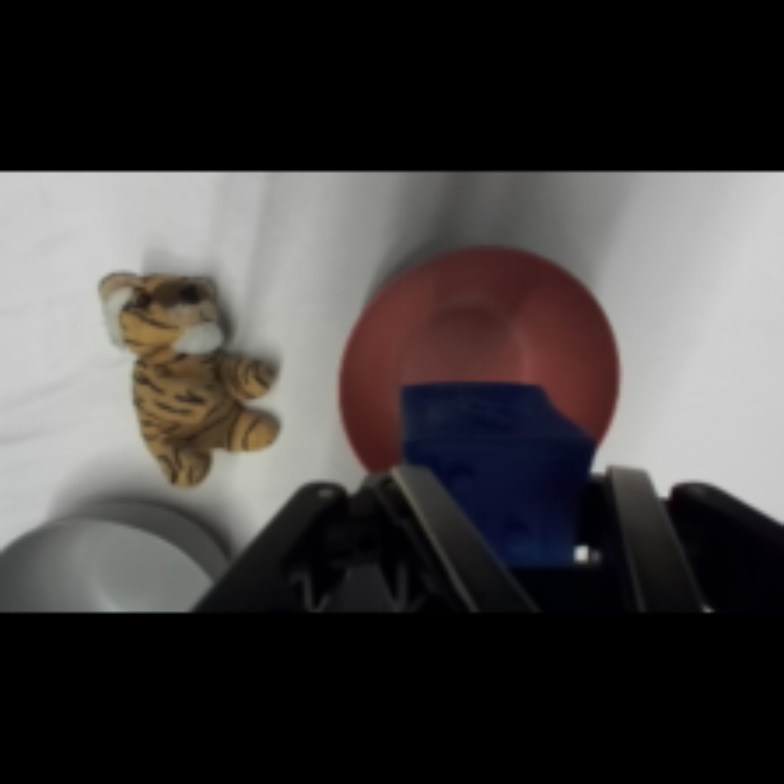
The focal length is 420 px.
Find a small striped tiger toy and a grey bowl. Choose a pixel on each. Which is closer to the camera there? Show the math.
Small striped tiger toy: pixel (190, 372), depth ≈ 28.0 cm
Grey bowl: pixel (96, 561), depth ≈ 34.6 cm
Comparison: 28.0 < 34.6
Closer to the camera: small striped tiger toy
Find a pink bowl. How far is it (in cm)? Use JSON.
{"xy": [460, 323], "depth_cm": 30.6}
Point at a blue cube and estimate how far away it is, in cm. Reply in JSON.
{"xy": [495, 474], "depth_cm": 11.9}
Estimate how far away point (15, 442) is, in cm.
32.7
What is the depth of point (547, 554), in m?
0.124
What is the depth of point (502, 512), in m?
0.122
